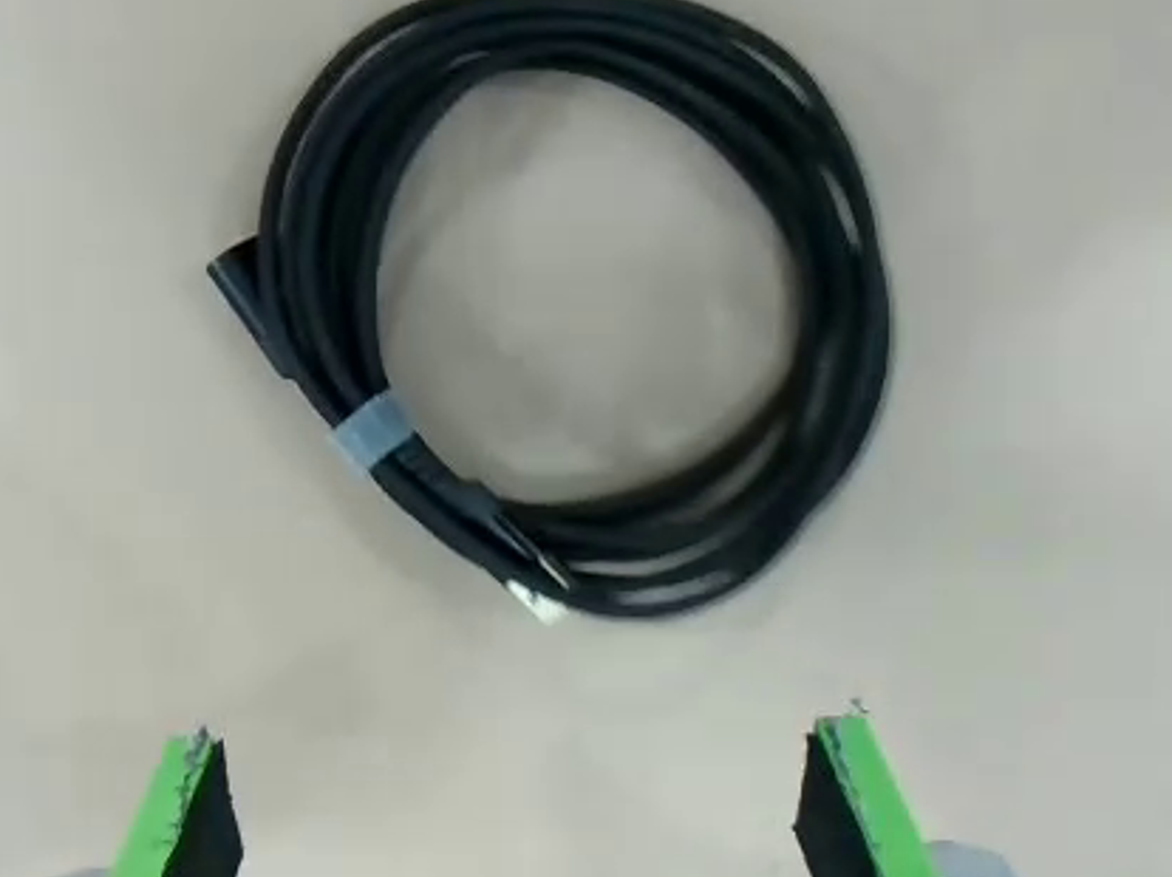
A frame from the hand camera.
need width of the banded coil
[a] 518 mm [b] 275 mm [c] 146 mm

[c] 146 mm

From the camera, how far is the banded coil?
[a] 211 mm [b] 437 mm

[a] 211 mm

